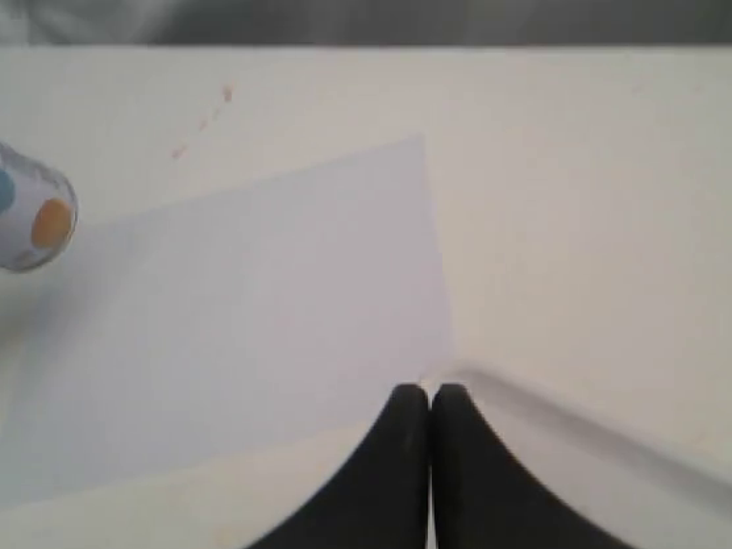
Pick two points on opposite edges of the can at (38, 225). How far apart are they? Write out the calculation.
Physical size ≈ 5.7 cm
Edges: (38, 162), (38, 266)
Size in pixels = 266 - 162 = 104 px
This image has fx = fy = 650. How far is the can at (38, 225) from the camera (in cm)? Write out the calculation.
Depth = focal length * physical size / size in pixels = 650 * 5.7 / 104 = 35.6 cm
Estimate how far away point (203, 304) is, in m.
0.424
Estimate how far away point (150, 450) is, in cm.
37.5
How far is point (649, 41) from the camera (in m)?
0.565
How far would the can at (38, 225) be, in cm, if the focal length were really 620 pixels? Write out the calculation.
Depth = focal length * physical size / size in pixels = 620 * 5.7 / 104 = 34.0 cm
